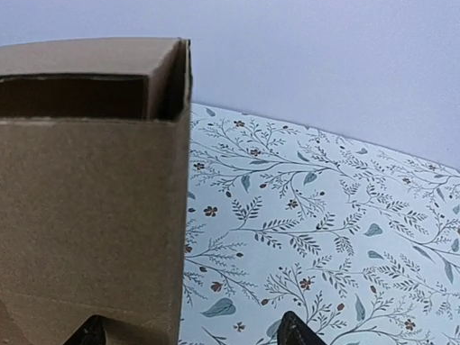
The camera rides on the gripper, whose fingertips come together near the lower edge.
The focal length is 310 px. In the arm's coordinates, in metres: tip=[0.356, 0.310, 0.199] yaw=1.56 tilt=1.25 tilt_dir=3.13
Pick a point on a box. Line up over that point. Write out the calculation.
Box: at (42, 173)
Where the gripper would land: below the picture
Offset right in the picture ≈ -0.031 m
Offset up in the picture ≈ 0.014 m
Picture right, in the arm's axes = (cos(yaw), sin(yaw)) = (cos(1.56), sin(1.56)) = (0.011, 1.000)
Picture up, in the arm's axes = (-sin(yaw), cos(yaw)) = (-1.000, 0.011)
Move = offset right × picture right + offset up × picture up = -0.031 × (0.011, 1.000) + 0.014 × (-1.000, 0.011) = (-0.014, -0.031) m
Goal = tip + move = (0.356, 0.310) + (-0.014, -0.031) = (0.342, 0.279) m
Distance to move = √((-0.014)² + (-0.031)²) = 0.034 m
Lined up before moving (within 0.02 m)? 0.034 ≥ 0.02, so no
